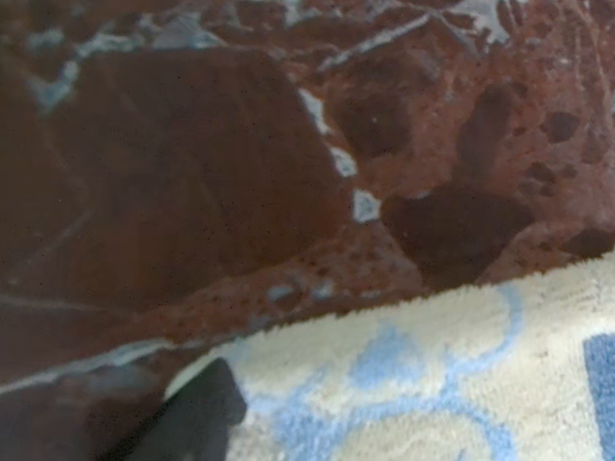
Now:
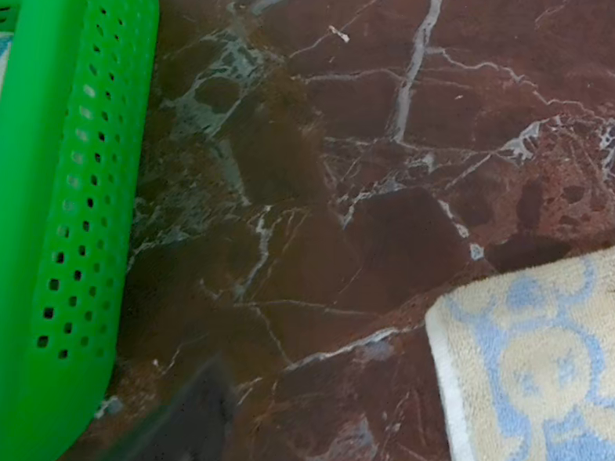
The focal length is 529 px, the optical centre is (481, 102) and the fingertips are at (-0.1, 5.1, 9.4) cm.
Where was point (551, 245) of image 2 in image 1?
[500, 219]
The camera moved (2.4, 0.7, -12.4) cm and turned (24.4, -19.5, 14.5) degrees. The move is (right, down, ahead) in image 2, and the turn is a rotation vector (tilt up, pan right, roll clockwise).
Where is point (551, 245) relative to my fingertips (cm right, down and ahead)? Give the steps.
In image 1: (500, 219)
Lens distortion: small
Without the rotation = (500, 219) rotated by (-24.4, 19.5, -14.5) degrees = (794, 486)
Parallax in x = 794 - 551 = 243 px
Pixels from centre = 794 - 481 = 313 px
Depth = (focal length * move right - pixels from centre * move ahead) / parallax = (529 * 2.4 - 313 * (-12.4)) / 243 = (1269.6 - (-3881.2)) / 243 = 5150.8 / 243 = 21.2 cm
Right of the camera ≈ 2.8 cm
Down from the camera ≈ 5.4 cm
Offset = (right, down, depth) - fingertips = (2.8, 5.4, 21.2) - (-0.1, 5.1, 9.4) = (2.9, 0.3, 11.8) cm
Between the fingers? no
